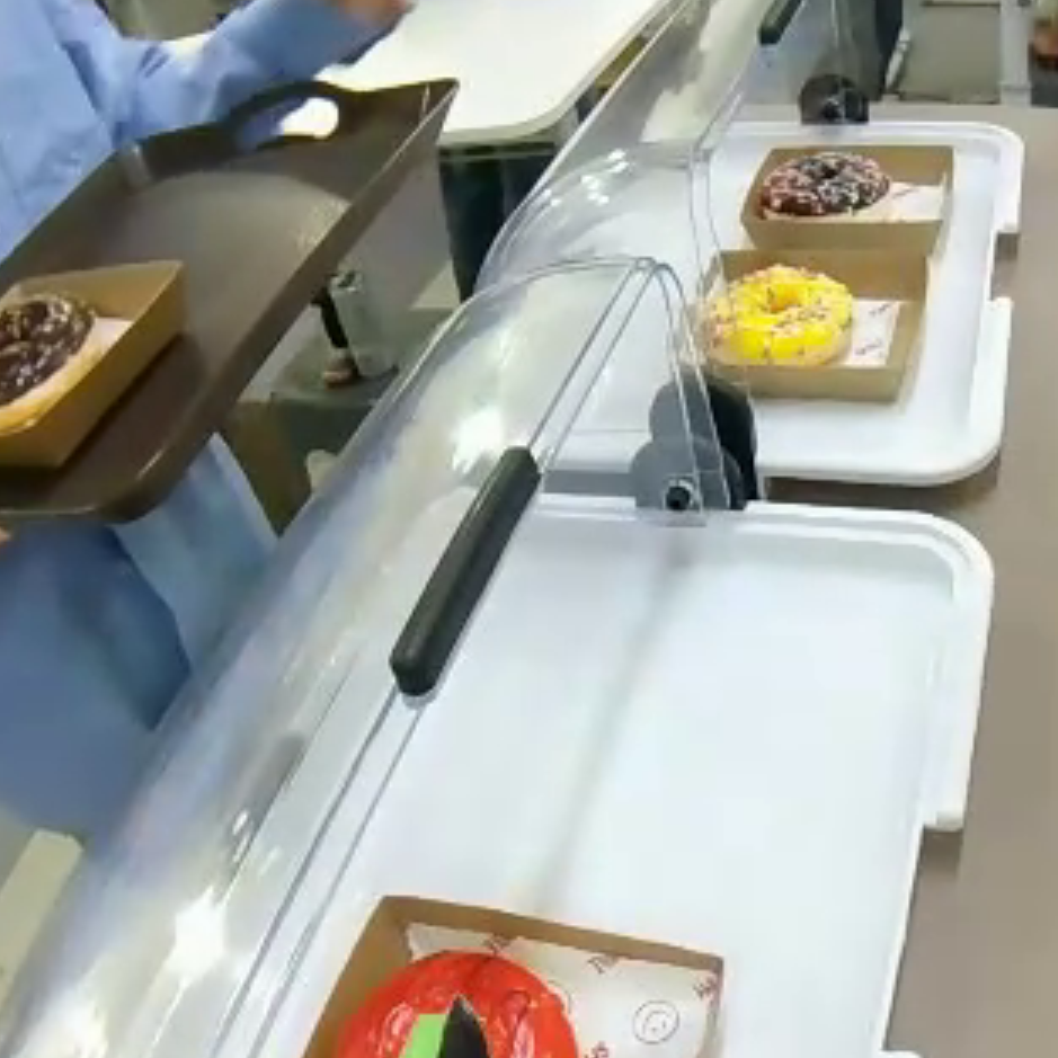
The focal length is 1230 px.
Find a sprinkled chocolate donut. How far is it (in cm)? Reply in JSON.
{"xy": [823, 177], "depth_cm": 82.9}
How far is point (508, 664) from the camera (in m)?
0.580
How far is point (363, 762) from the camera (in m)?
0.333
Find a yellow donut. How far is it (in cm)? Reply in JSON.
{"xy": [779, 316], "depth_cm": 72.1}
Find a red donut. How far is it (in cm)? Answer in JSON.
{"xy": [535, 1049], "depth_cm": 41.6}
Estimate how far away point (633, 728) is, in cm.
54.7
